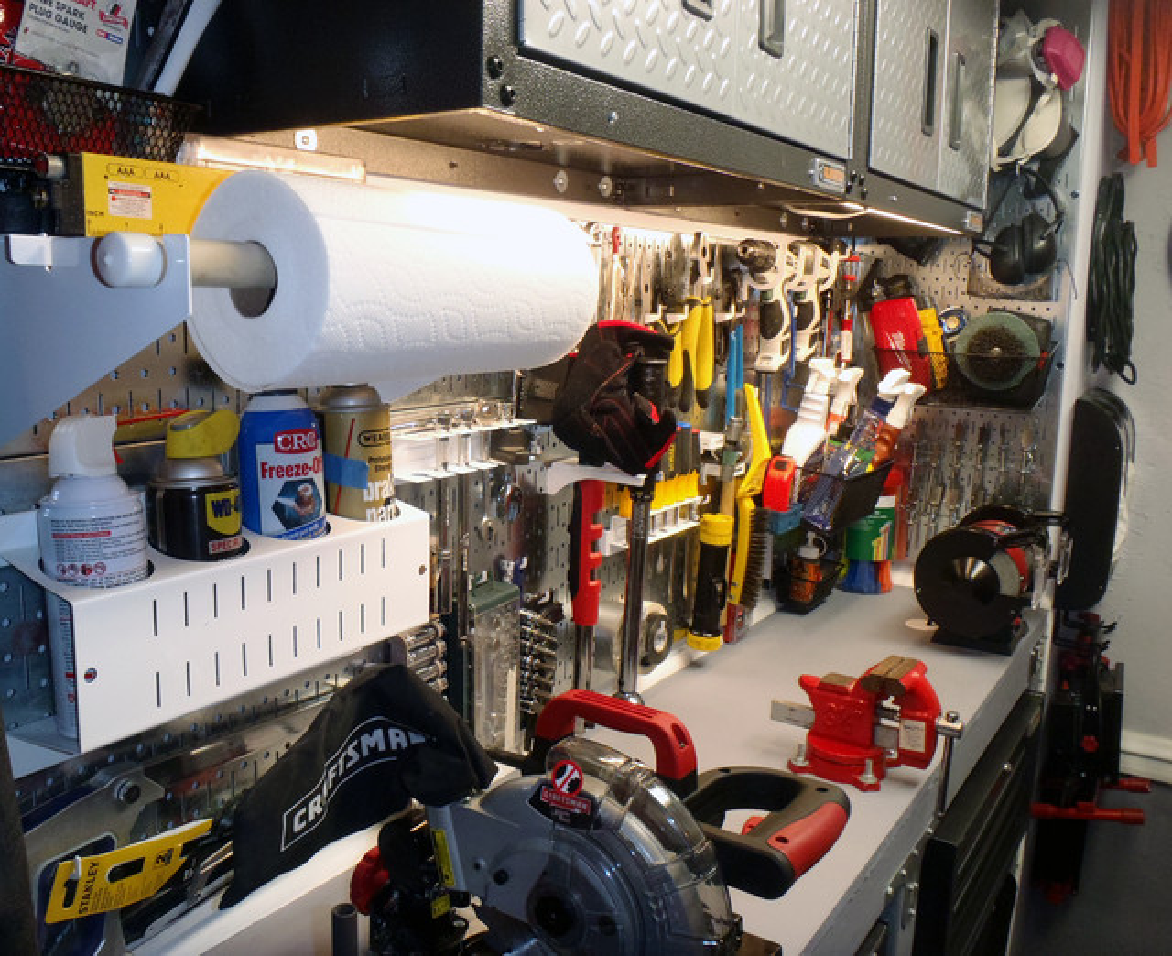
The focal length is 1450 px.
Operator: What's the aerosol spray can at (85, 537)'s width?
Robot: around 73 mm
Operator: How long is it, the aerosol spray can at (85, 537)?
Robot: around 219 mm
